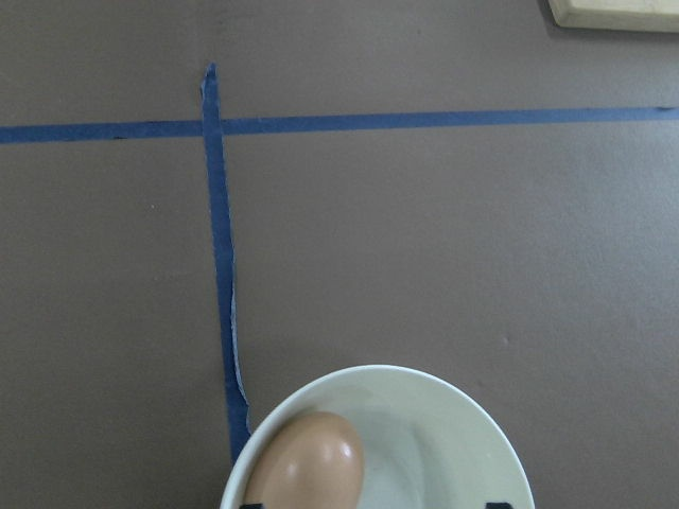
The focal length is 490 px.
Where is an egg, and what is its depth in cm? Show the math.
Pixel: (310, 469)
Opposite edges: (257, 460), (363, 460)
Size in pixels = 363 - 257 = 106 px
Real size ≈ 4.4 cm
Distance from the camera = focal length × real size / size in pixels = 490 × 4.4 / 106 = 20.3 cm
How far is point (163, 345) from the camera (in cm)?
22.8
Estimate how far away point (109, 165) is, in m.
0.249
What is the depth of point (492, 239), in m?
0.279
